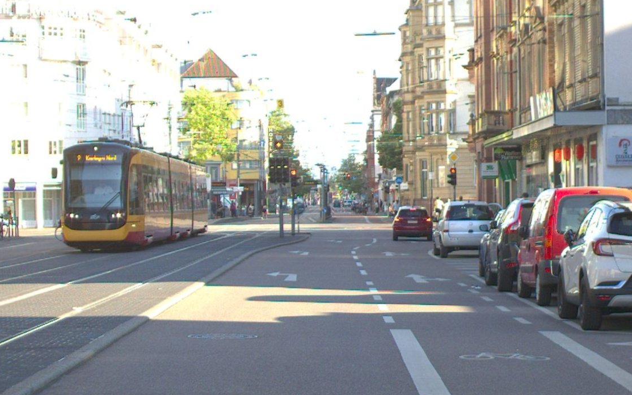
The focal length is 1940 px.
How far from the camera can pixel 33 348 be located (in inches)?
772

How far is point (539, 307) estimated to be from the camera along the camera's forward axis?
2998 cm

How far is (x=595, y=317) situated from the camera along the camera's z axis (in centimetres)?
2344

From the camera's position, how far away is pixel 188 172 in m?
73.8

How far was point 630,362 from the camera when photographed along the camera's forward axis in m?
19.4

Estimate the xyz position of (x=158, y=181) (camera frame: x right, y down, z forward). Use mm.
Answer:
(-5016, -492, 62047)

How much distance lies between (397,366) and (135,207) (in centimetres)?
4274

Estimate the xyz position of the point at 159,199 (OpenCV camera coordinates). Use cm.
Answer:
(-486, 7, 6065)

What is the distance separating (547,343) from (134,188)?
41.0 m

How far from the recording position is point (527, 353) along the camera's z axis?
66.6 feet

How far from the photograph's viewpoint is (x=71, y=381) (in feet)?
53.6

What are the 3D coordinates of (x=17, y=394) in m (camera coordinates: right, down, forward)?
(-2.27, 1.48, 14.79)

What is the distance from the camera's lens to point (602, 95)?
5745 centimetres

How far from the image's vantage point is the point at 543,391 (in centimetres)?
1661

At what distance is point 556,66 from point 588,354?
1958 inches

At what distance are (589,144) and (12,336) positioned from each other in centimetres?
4048
